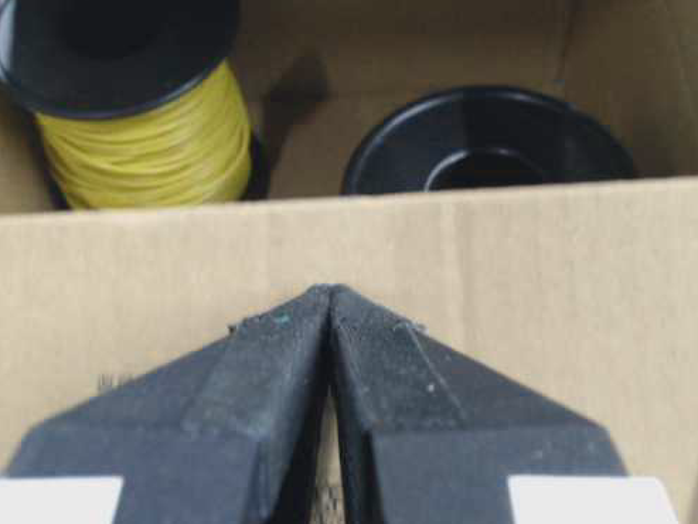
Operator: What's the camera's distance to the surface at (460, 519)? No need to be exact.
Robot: 3 inches
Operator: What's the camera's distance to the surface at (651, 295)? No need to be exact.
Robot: 6 inches
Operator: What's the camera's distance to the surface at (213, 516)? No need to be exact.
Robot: 3 inches
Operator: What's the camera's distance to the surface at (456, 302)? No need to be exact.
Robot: 6 inches
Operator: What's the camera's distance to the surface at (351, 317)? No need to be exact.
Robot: 5 inches
